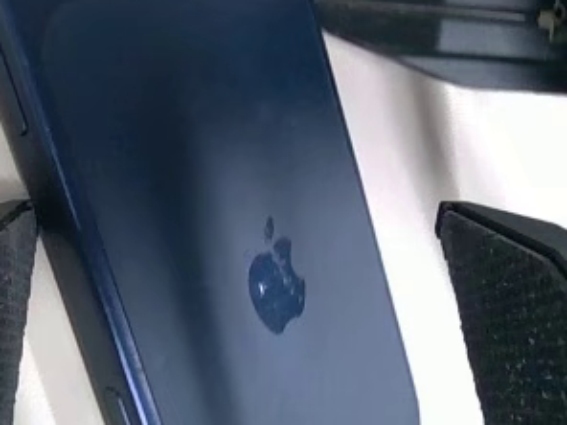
The surface at (45, 154) has a depth from the camera of ten centimetres.
Between the surface at (0, 389) and the phone at pixel (207, 138), the one that comes first in depth is the surface at (0, 389).
From where the picture was taken, the surface at (54, 127) is about ten centimetres away.
Seen from the camera, the surface at (60, 234) lies at a depth of ten centimetres.
The surface at (125, 196) lies at roughly ten centimetres from the camera.
The surface at (146, 180) sits eleven centimetres from the camera.
